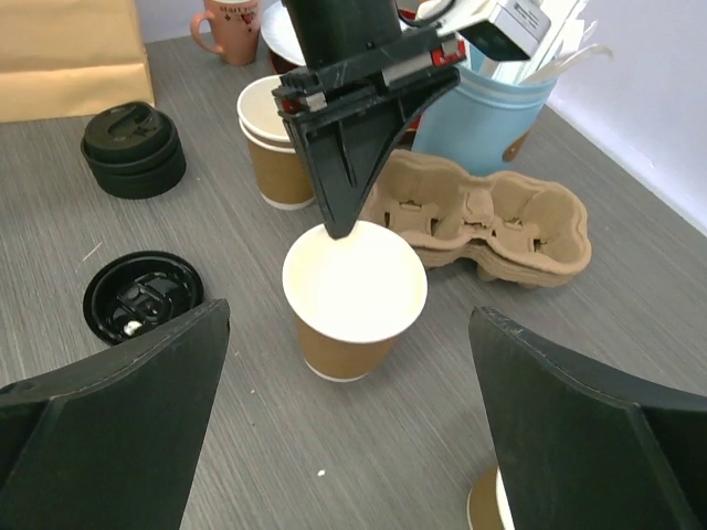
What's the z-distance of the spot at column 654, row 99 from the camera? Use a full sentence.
The depth of the spot at column 654, row 99 is 531 millimeters.
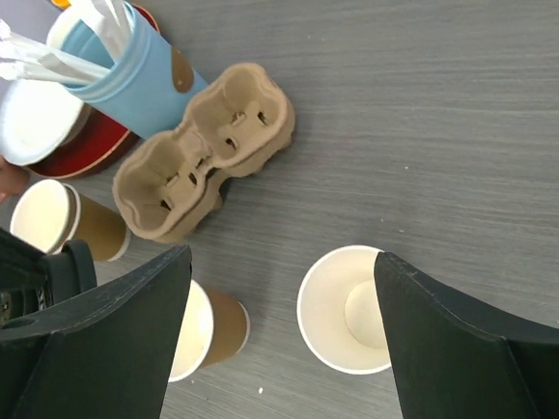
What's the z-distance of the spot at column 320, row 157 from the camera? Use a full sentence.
The depth of the spot at column 320, row 157 is 413 millimeters.
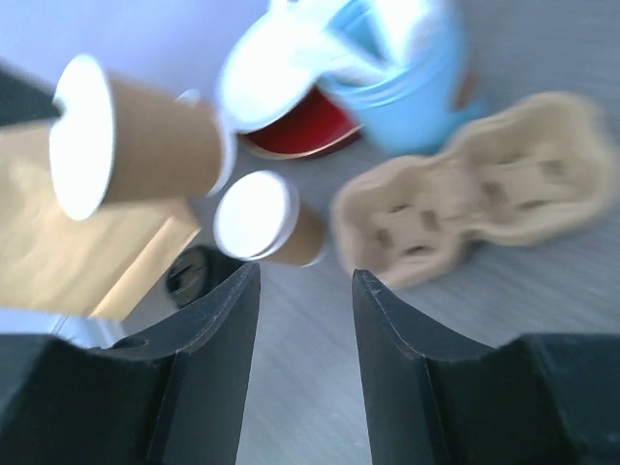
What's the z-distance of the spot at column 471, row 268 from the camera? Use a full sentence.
The depth of the spot at column 471, row 268 is 343 millimeters.
